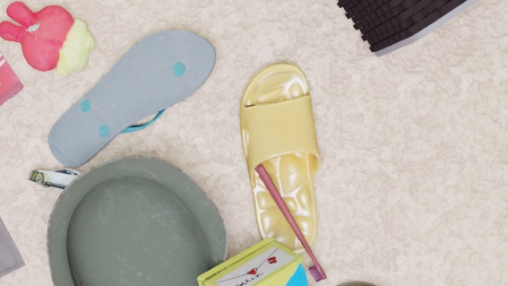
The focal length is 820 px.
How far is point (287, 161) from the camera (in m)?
1.07
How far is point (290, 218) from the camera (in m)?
1.09
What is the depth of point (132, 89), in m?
1.11
